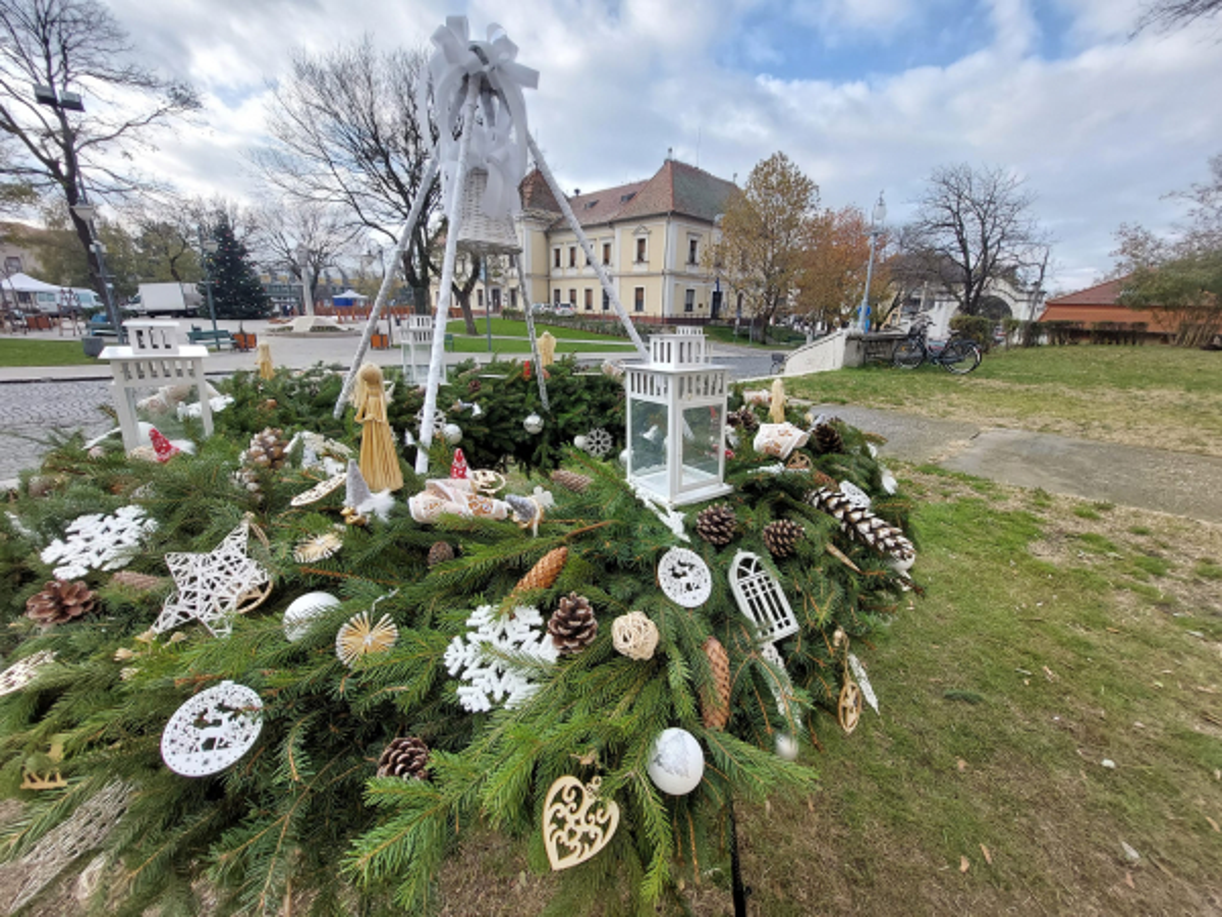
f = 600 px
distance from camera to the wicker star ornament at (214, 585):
30 inches
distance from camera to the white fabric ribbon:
60 inches
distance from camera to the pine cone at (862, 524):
37 inches
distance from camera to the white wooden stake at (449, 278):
59 inches
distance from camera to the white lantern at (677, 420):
37 inches
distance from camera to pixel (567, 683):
27 inches
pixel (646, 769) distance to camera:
25 inches
